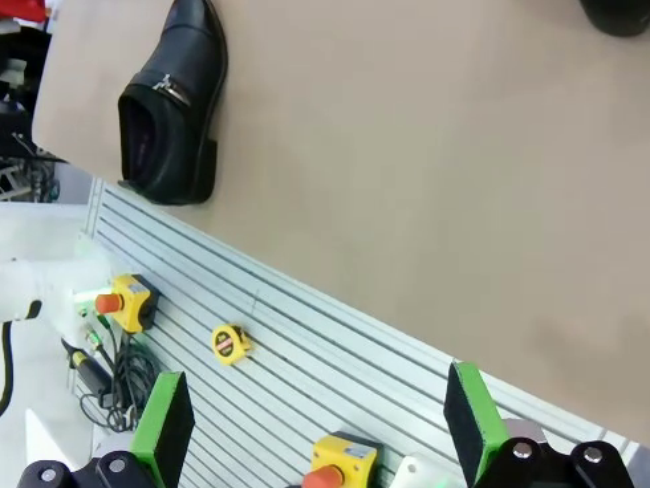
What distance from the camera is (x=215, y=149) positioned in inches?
20.89

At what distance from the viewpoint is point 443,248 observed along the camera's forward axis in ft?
1.29

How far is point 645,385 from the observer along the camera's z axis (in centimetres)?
29.8

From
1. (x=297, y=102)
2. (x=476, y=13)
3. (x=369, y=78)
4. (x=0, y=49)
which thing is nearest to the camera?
(x=476, y=13)

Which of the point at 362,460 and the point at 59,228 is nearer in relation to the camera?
the point at 362,460

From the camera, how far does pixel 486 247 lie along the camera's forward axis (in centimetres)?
37.2

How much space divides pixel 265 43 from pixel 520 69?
277 millimetres

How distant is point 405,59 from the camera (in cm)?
40.4

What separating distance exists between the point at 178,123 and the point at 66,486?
44.5cm

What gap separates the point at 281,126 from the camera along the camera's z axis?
0.48 meters

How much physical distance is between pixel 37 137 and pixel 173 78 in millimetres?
550

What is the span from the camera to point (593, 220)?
0.32 meters

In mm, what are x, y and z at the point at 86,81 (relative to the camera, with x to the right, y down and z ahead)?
(-403, -276, 719)

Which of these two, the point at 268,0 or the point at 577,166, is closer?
the point at 577,166

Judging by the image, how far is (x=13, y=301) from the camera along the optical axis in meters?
0.73

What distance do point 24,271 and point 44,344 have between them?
1407 millimetres

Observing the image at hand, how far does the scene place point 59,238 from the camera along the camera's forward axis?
1919 mm

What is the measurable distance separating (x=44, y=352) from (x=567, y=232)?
7.210ft

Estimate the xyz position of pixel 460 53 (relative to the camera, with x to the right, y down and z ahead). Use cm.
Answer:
(11.6, -16.0, 37.5)

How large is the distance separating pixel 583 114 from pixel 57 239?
2.11 m

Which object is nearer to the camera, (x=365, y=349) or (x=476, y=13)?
(x=476, y=13)

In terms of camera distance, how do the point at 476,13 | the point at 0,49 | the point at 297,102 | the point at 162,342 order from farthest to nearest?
the point at 0,49 > the point at 162,342 > the point at 297,102 > the point at 476,13

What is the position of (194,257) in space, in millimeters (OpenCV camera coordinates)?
(-214, 23, 772)
